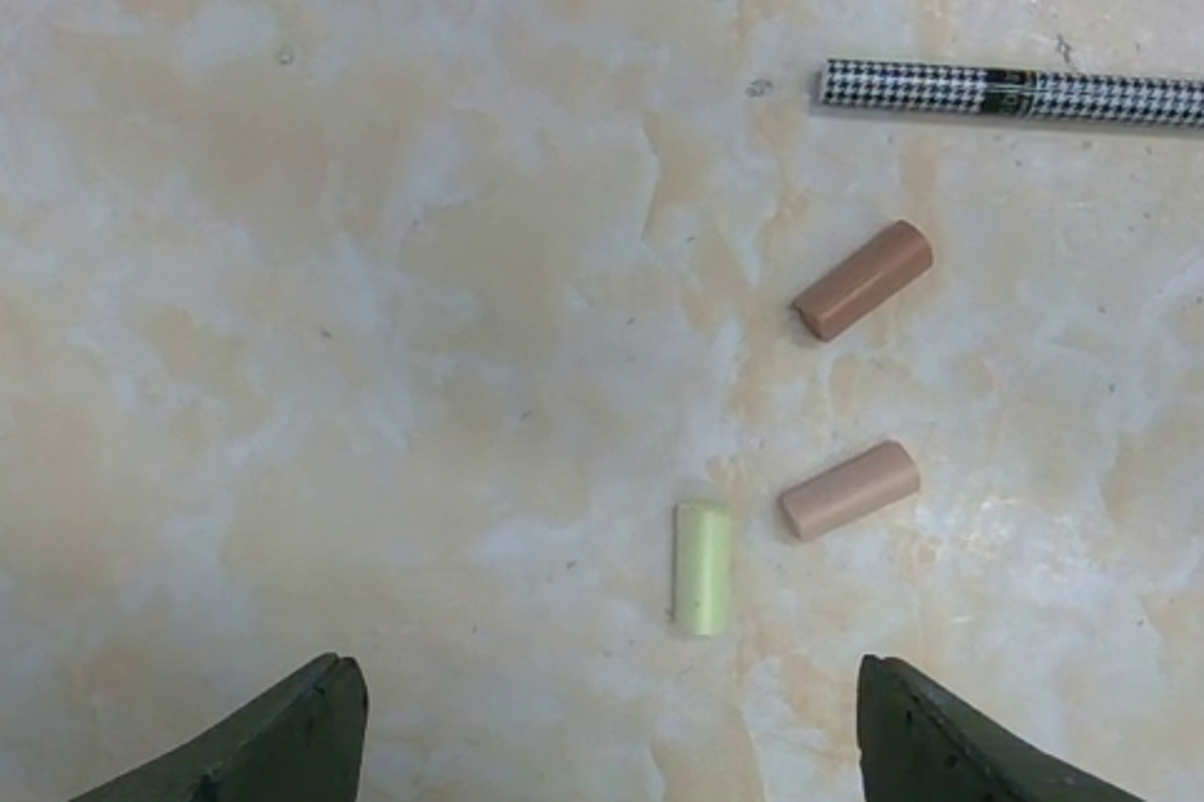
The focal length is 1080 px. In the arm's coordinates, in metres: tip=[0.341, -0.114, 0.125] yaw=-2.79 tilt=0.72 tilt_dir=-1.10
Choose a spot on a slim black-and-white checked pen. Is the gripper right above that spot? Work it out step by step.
Slim black-and-white checked pen: pixel (858, 86)
Spot straight below the gripper: (659, 558)
Gap right in the picture ≈ 0.043 m
Gap up in the picture ≈ 0.107 m
Picture right, in the arm's axes = (cos(yaw), sin(yaw)) = (cos(-2.79), sin(-2.79)) = (-0.939, -0.344)
Picture up, in the arm's axes = (-sin(yaw), cos(yaw)) = (0.344, -0.939)
Move = gap right * picture right + gap up * picture up = 0.043 * (-0.939, -0.344) + 0.107 * (0.344, -0.939) = (-0.004, -0.115) m
Target = tip + move = (0.341, -0.114) + (-0.004, -0.115) = (0.337, -0.229) m
Distance to move = sqrt((-0.004)^2 + (-0.115)^2) = 0.115 m
Lined up (within 0.02 m)? 0.115 >= 0.02, so no
